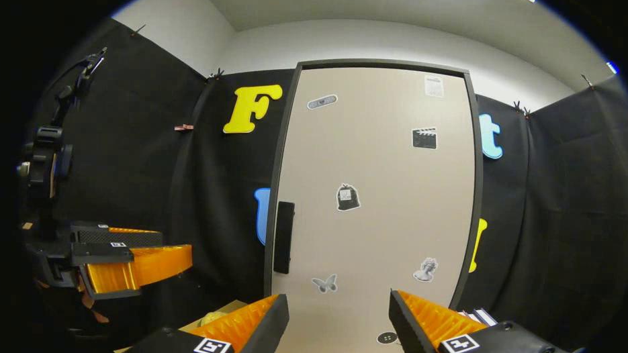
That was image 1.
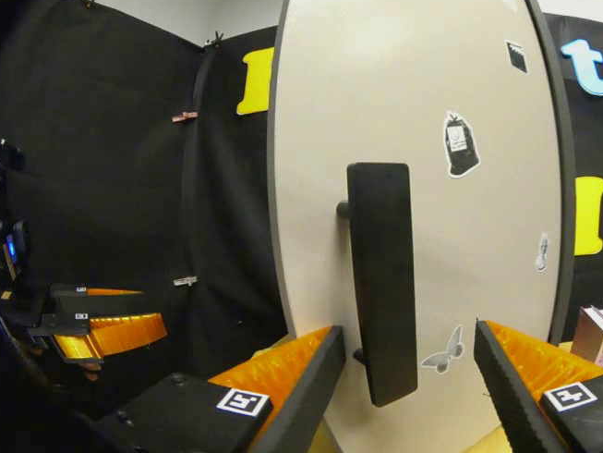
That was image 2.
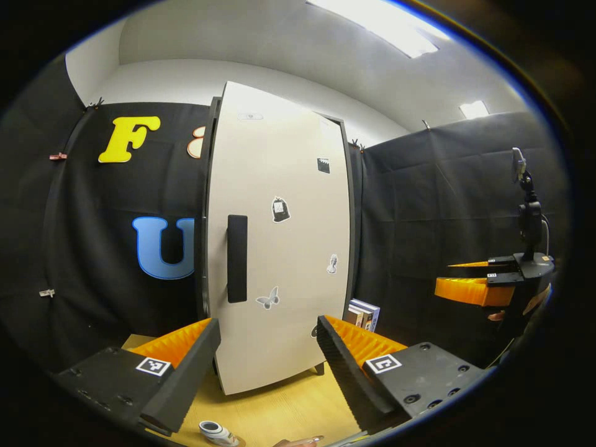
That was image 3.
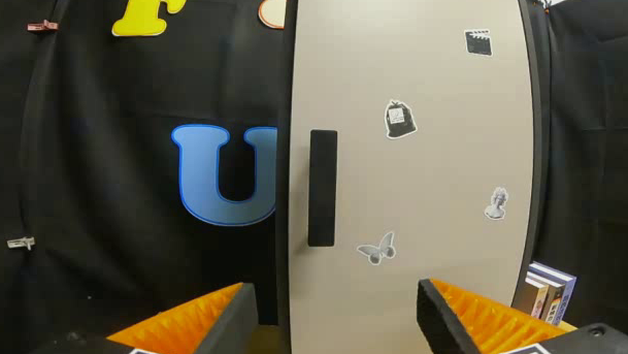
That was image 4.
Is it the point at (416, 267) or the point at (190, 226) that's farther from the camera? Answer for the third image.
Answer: The point at (416, 267).
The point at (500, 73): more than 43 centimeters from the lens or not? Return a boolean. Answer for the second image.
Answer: False
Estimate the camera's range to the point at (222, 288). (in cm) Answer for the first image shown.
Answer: 85.0 centimeters.
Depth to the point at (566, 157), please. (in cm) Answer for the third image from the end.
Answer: 24.0 centimeters.
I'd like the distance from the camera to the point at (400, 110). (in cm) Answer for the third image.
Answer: 184.7 centimeters.
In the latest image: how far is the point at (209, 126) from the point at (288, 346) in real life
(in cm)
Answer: 65.2 centimeters.
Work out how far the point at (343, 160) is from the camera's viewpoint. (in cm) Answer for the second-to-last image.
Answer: 52.7 centimeters.
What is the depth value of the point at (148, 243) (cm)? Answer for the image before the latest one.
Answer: 66.2 centimeters.
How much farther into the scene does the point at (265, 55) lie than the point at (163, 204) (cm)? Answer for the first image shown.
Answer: 25.8 centimeters.
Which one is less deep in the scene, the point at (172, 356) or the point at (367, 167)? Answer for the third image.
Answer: The point at (172, 356).
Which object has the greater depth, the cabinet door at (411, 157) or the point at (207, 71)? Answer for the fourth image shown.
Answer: The point at (207, 71).
